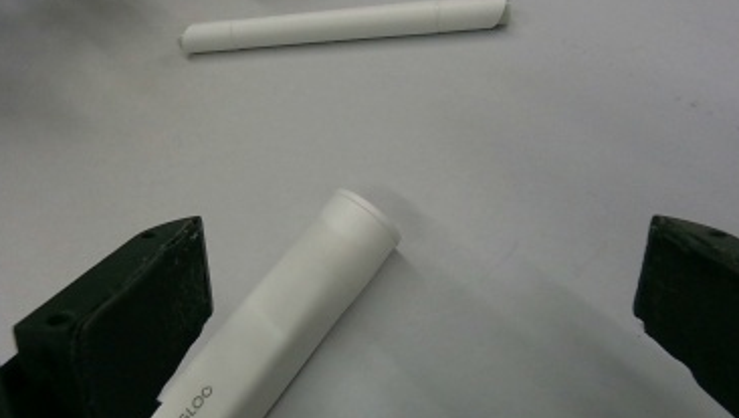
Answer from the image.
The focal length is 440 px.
> i need the depth for the glue tube at pixel <279, 326>
Close to 11.4 cm.
> Tell me the distance from the viewpoint to the surface at <630, 283>.
That's 12.0 cm.
> distance the glue tube at pixel <279, 326> and the surface at <9, 243>
Around 12.9 cm.
> Work out how far the surface at <279, 392> is from the camera's viewpoint.
Its depth is about 11.8 cm.
